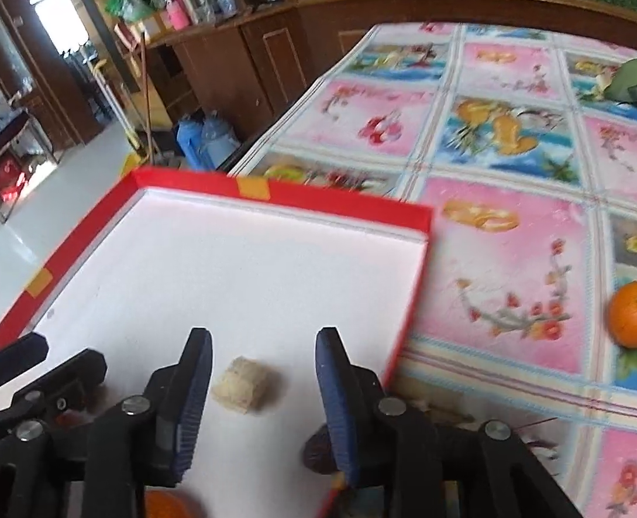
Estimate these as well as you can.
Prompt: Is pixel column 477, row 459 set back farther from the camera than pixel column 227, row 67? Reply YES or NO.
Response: NO

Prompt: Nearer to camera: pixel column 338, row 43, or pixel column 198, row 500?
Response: pixel column 198, row 500

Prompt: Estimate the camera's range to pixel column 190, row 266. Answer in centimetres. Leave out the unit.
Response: 23.5

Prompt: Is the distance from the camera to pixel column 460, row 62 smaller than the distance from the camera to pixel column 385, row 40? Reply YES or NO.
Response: YES

